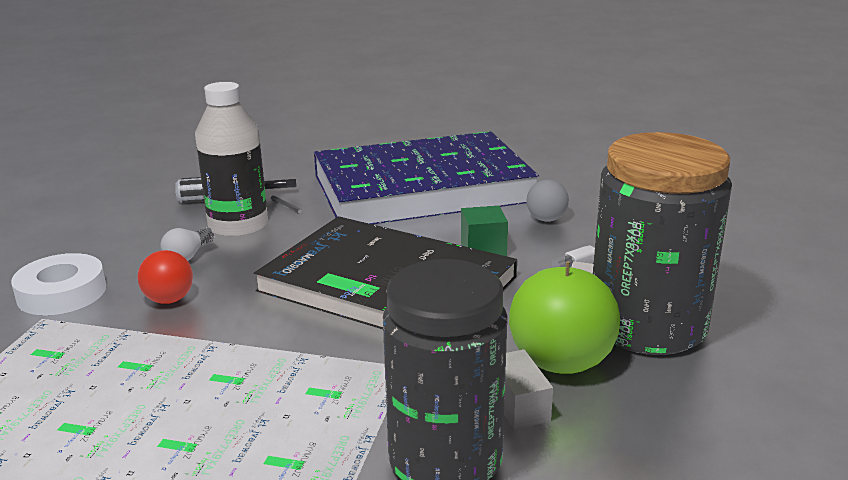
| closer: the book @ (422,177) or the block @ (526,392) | block |
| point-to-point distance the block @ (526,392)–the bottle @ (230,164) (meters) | 0.371 |
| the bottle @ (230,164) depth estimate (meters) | 0.776 |
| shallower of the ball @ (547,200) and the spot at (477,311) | spot at (477,311) |
